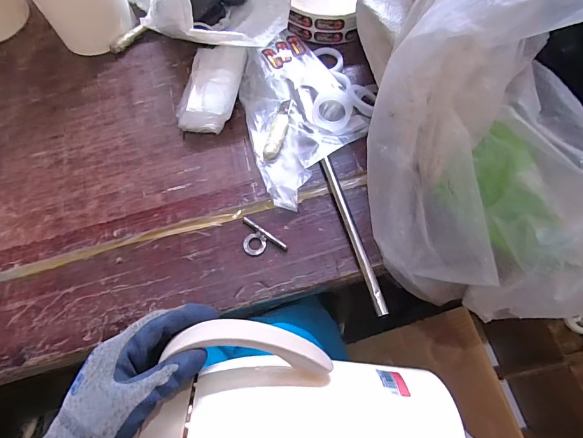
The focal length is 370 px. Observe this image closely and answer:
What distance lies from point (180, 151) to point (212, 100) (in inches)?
3.54

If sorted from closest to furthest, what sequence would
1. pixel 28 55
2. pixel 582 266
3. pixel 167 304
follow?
1. pixel 582 266
2. pixel 167 304
3. pixel 28 55

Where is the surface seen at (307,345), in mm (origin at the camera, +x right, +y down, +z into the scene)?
(15, 116, 336)

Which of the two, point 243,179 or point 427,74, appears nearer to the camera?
point 427,74

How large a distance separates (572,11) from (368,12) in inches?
8.85

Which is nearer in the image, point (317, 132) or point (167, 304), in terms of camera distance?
point (167, 304)

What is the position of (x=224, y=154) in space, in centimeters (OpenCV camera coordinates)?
(-10.1, -9.7, 55.0)

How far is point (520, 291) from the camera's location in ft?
1.275

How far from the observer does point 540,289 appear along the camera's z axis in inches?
14.55

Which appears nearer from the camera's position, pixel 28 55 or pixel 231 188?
pixel 231 188

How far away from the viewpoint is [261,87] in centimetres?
58.2

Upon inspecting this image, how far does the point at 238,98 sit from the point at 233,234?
0.744 feet

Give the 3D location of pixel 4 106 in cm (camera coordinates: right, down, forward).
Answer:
(-47.8, -18.7, 61.0)

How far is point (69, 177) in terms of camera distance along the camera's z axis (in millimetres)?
552

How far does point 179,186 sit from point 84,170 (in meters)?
0.157

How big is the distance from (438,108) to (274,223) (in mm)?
244

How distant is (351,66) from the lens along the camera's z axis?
0.608 metres

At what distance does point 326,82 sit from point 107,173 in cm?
36.3

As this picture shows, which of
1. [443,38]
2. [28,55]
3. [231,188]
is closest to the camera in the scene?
[443,38]

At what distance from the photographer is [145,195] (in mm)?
528

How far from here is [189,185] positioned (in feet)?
1.739

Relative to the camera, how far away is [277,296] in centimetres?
47.1

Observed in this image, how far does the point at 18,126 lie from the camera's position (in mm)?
594
